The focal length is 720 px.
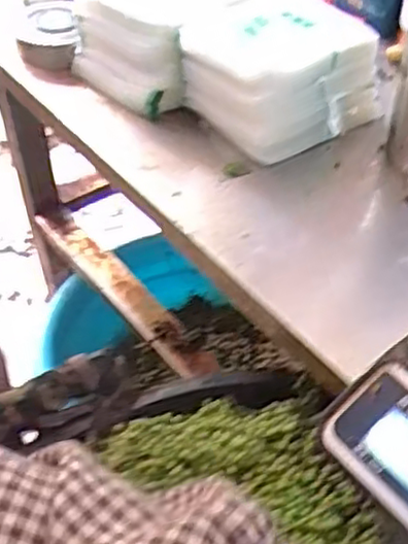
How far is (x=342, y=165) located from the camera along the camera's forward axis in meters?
0.61

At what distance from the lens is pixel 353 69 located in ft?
1.97

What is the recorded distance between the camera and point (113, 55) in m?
0.67

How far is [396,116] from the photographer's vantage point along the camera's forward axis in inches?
22.98

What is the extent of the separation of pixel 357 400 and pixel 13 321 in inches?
32.68

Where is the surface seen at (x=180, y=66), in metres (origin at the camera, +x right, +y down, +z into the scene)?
(-0.018, -0.171, 0.601)

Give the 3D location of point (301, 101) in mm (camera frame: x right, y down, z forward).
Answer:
(78, -137, 567)

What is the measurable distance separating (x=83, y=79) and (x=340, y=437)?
0.44 meters

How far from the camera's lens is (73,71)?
0.70 meters

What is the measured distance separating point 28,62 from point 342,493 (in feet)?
1.73

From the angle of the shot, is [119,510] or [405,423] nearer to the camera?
[119,510]

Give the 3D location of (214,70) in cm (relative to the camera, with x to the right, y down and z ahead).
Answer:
(1.0, -16.4, 58.3)

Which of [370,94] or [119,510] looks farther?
[370,94]

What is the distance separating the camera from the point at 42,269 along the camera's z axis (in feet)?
3.69

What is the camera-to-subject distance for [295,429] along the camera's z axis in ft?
1.51

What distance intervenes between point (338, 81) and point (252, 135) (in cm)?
9.0

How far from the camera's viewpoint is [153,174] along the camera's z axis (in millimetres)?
585

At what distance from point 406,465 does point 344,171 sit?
0.30 meters

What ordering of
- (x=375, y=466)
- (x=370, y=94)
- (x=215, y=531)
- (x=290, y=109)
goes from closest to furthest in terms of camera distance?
1. (x=215, y=531)
2. (x=375, y=466)
3. (x=290, y=109)
4. (x=370, y=94)

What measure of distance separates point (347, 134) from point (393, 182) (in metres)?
0.06

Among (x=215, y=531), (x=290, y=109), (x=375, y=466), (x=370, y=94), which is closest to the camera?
(x=215, y=531)

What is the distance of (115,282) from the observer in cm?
82.1
